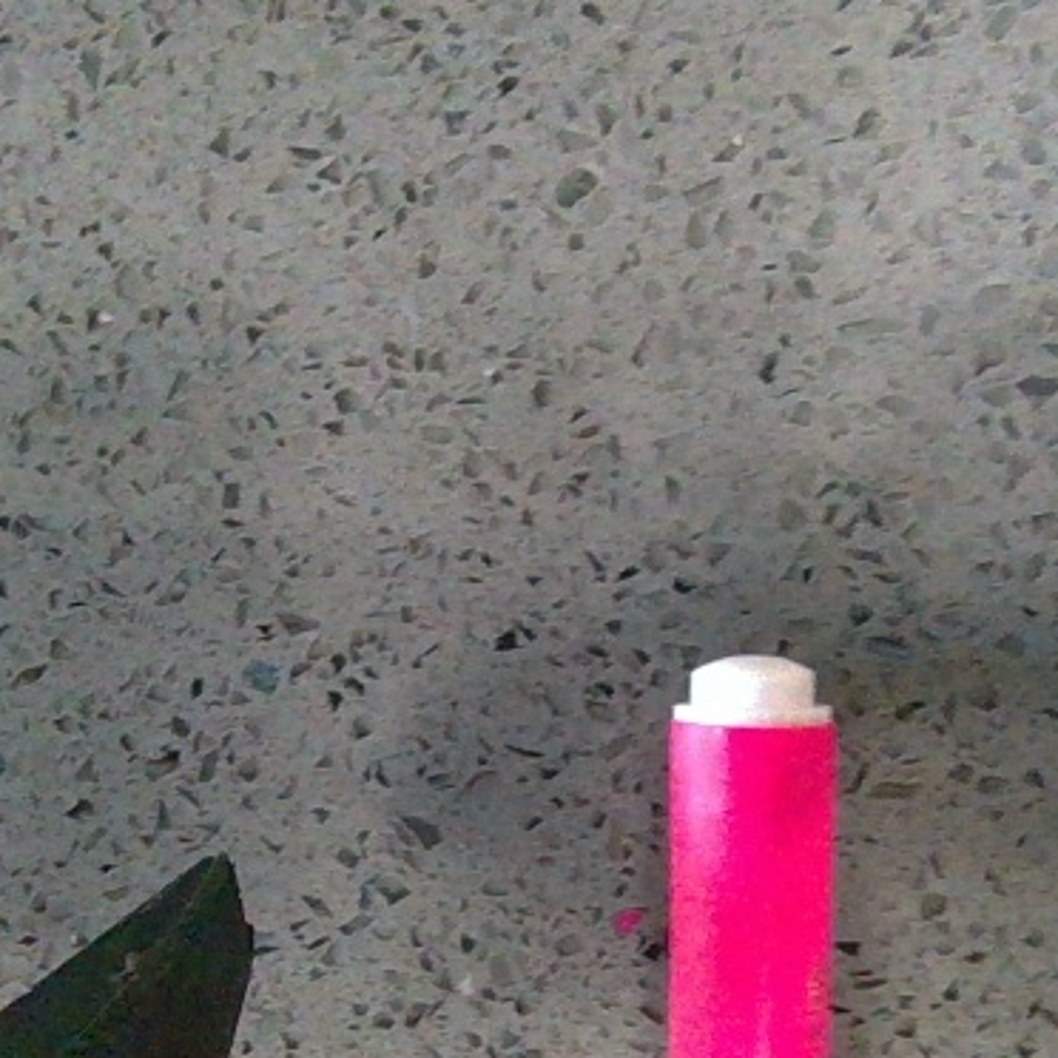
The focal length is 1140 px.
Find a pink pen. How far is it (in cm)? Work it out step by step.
Location: (752, 755)
Endpoints: (671, 983), (827, 984)
Size in the image = sqrt((827 - 671)^2 + (984 - 983)^2) = 156 px
Actual size: about 1.4 cm
Distance = focal length * actual size / size in the image = 1140 * 1.4 / 156 = 10.2 cm
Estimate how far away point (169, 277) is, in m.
0.126
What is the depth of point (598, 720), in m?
0.119
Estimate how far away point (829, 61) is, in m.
0.115
